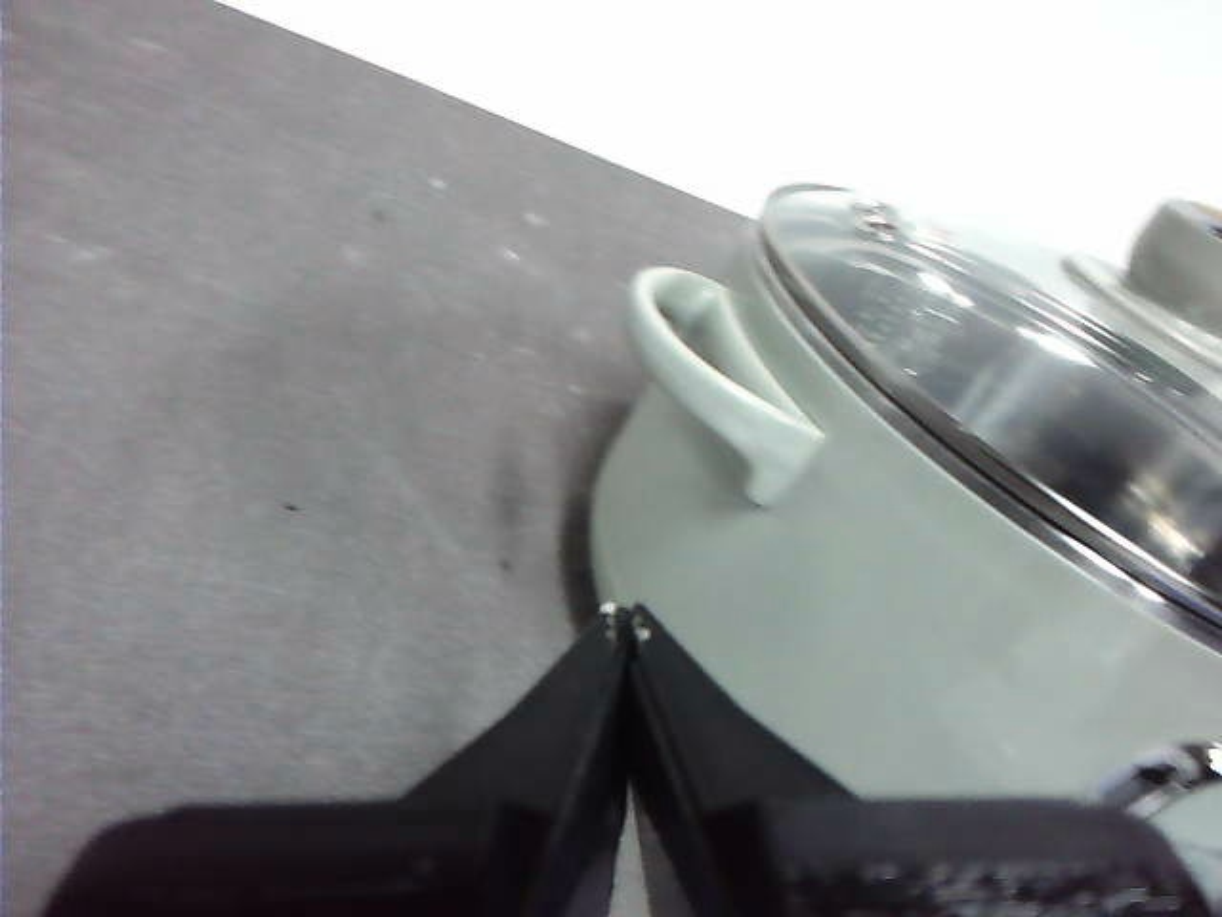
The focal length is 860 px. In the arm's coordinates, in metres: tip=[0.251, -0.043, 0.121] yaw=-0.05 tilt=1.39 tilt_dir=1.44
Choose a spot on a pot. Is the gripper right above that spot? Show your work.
Pot: at (909, 488)
Where the gripper would land: below the picture
Error right in the picture: about 0.061 m
Error up in the picture: about 0.059 m
Picture right, in the arm's axes = (cos(yaw), sin(yaw)) = (cos(-0.05), sin(-0.05)) = (0.999, -0.050)
Picture up, in the arm's axes = (-sin(yaw), cos(yaw)) = (0.050, 0.999)
Move = error right * picture right + error up * picture up = 0.061 * (0.999, -0.050) + 0.059 * (0.050, 0.999) = (0.064, 0.056) m
Target = tip + move = (0.251, -0.043) + (0.064, 0.056) = (0.315, 0.013) m
Length of the move = sqrt(0.064^2 + 0.056^2) = 0.085 m
Lined up (within 0.02 m)? 0.085 >= 0.02, so no
